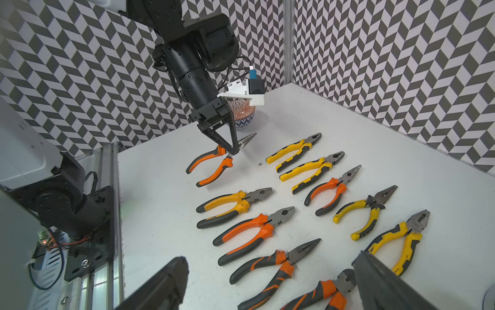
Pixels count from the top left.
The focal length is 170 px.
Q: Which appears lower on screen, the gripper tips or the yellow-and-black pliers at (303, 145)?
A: the gripper tips
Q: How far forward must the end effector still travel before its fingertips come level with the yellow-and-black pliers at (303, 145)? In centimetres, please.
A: 37.7
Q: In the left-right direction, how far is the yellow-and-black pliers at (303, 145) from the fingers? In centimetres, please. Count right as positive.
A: +11.7
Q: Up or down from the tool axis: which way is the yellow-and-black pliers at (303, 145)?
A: down
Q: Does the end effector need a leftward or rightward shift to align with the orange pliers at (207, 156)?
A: left
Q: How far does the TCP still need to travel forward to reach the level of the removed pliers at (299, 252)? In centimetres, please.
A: 13.3
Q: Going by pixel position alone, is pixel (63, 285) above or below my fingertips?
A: below
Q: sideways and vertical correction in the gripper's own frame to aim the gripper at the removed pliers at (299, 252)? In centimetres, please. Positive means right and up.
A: [+6.6, -16.7]
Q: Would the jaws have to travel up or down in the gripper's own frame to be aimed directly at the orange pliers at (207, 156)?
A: down
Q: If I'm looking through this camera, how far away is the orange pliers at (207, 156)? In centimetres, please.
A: 38.1
